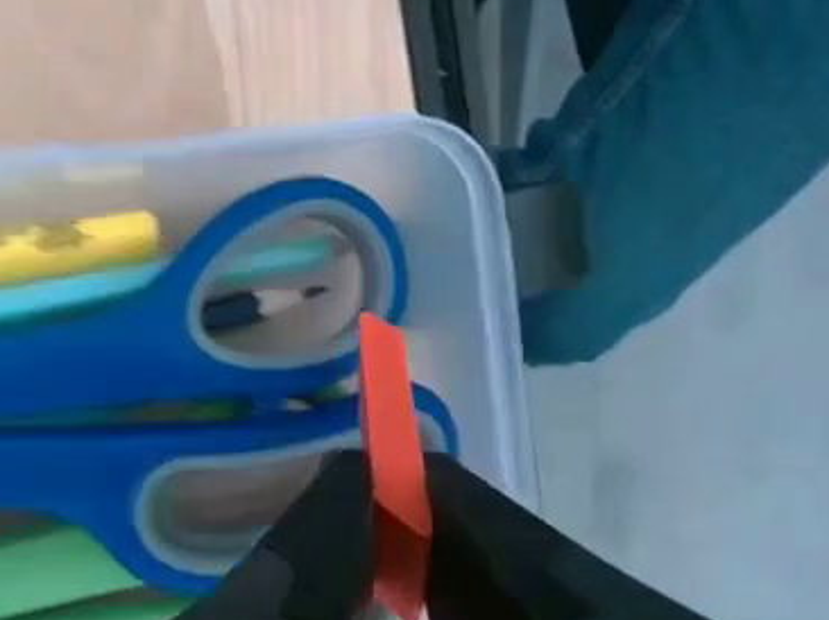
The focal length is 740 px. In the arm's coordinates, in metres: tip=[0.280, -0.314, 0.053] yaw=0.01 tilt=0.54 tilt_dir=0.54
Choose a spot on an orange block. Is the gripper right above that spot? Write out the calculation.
Orange block: at (383, 462)
Going straight down, the gripper lands at: (316, 453)
Error right in the image ≈ -0.007 m, ignoring height (the point only appears right of the landing spot because of the viewpoint)
Error up in the image ≈ 0.006 m
Image right, in the arm's axes = (cos(yaw), sin(yaw)) = (cos(0.01), sin(0.01)) = (1.000, 0.010)
Image up, in the arm's axes = (-sin(yaw), cos(yaw)) = (-0.010, 1.000)
Move = error right × image right + error up × image up = -0.007 × (1.000, 0.010) + 0.006 × (-0.010, 1.000) = (-0.007, 0.006) m
Target = tip + move = (0.280, -0.314) + (-0.007, 0.006) = (0.273, -0.308) m
Length of the move = √((-0.007)² + 0.006²) = 0.009 m
Lined up (within 0.02 m)? 0.009 < 0.02, so yes
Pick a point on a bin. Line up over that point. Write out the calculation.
Bin: at (472, 263)
Going straight down, the gripper lands at: (316, 453)
Error right in the image ≈ 0.031 m
Error up in the image ≈ 0.035 m
Image right, in the arm's axes = (cos(yaw), sin(yaw)) = (cos(0.01), sin(0.01)) = (1.000, 0.010)
Image up, in the arm's axes = (-sin(yaw), cos(yaw)) = (-0.010, 1.000)
Move = error right × image right + error up × image up = 0.031 × (1.000, 0.010) + 0.035 × (-0.010, 1.000) = (0.031, 0.035) m
Target = tip + move = (0.280, -0.314) + (0.031, 0.035) = (0.311, -0.279) m
Length of the move = √(0.031² + 0.035²) = 0.047 m
Already lined up (within 0.02 m)? 0.047 ≥ 0.02, so no
